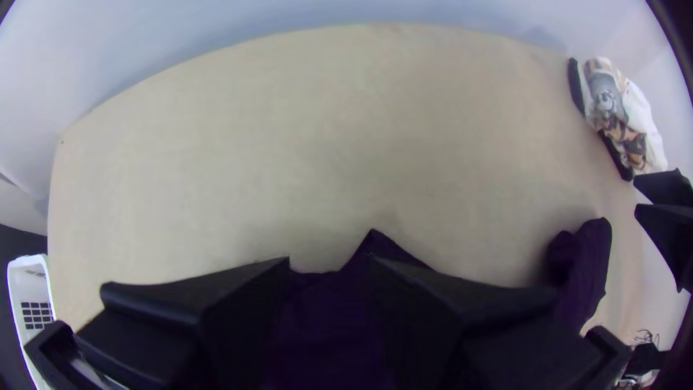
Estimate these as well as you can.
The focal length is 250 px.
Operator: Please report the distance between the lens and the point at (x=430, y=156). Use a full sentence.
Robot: The camera's distance to the point at (x=430, y=156) comes out to 22.9 cm.
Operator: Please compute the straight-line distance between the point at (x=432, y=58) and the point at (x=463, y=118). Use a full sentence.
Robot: The segment joining the point at (x=432, y=58) and the point at (x=463, y=118) has a length of 9.2 cm.
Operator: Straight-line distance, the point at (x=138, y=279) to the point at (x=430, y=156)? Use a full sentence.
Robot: A straight line from the point at (x=138, y=279) to the point at (x=430, y=156) would be 32.7 cm long.
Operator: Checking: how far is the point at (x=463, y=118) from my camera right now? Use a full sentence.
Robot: The depth of the point at (x=463, y=118) is 24.0 cm.
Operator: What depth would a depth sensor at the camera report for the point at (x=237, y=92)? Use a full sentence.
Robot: Relative to the camera, the point at (x=237, y=92) sits at a depth of 24.3 cm.
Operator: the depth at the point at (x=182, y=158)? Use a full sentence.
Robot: Relative to the camera, the point at (x=182, y=158) sits at a depth of 22.6 cm.
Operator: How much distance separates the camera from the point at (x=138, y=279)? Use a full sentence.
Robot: The point at (x=138, y=279) lies at roughly 19.6 cm from the camera.
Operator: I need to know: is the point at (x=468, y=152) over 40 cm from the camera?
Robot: No
